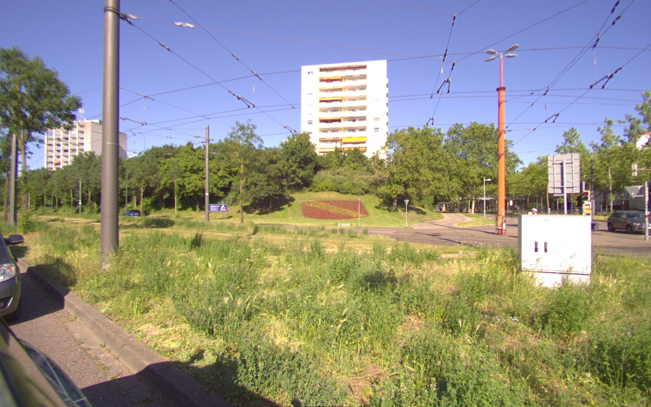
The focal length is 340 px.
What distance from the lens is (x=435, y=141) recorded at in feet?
246

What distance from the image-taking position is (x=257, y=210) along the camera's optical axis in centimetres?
4944

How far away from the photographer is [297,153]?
170 feet

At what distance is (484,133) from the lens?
69559mm

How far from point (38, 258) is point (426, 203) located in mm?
57784

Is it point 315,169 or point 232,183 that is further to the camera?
point 315,169

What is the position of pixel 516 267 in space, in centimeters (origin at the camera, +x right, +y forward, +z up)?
(400, 691, -129)

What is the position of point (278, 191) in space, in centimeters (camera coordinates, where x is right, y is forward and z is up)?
(-546, 4427, 138)

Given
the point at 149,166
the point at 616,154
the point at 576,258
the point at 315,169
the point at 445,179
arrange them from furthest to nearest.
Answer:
1. the point at 445,179
2. the point at 315,169
3. the point at 616,154
4. the point at 149,166
5. the point at 576,258

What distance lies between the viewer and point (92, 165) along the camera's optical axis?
51732mm

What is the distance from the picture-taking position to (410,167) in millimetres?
43957

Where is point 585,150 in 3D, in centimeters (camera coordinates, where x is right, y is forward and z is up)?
(3603, 4607, 690)

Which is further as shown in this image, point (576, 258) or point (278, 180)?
point (278, 180)

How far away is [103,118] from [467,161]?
79775 millimetres

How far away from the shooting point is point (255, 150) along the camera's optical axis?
24907mm

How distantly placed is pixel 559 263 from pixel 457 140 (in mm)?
72459

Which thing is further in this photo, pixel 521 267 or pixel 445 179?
pixel 445 179

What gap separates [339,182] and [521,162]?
1667 inches

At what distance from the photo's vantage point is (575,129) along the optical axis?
53.8 meters

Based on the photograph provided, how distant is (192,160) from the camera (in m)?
53.8

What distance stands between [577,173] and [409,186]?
20.8 meters

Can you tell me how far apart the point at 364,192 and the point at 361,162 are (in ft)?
39.6

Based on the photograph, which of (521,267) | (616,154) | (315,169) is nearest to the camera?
(521,267)
